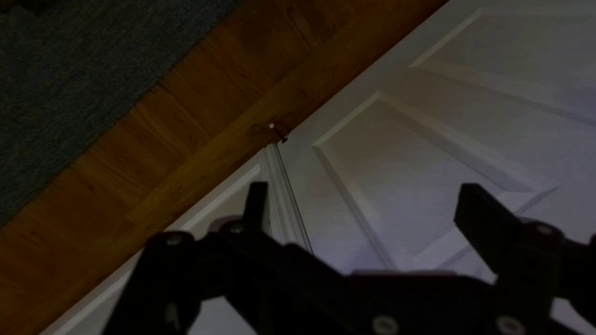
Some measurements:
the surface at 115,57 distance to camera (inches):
41.3
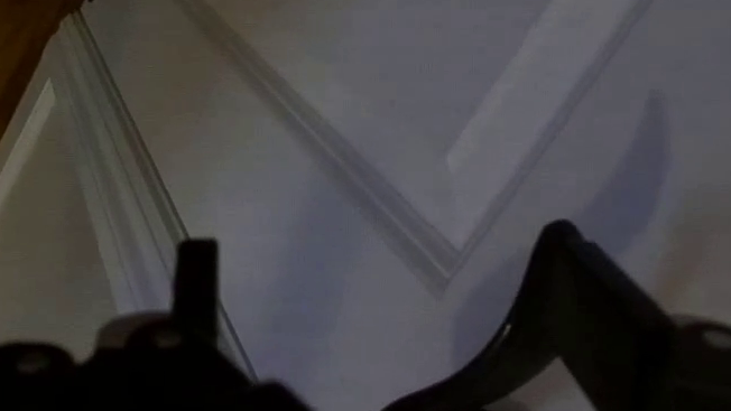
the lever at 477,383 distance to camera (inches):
10.9
